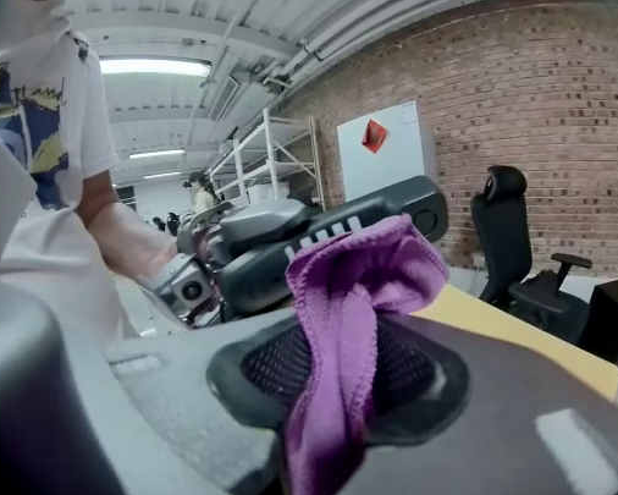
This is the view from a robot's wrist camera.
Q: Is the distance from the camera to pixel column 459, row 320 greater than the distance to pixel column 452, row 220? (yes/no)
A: no
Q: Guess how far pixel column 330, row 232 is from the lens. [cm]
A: approximately 12.5 cm
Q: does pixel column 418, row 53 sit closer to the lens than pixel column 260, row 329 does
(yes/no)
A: no
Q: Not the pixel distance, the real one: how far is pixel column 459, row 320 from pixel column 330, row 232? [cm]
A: approximately 50.9 cm
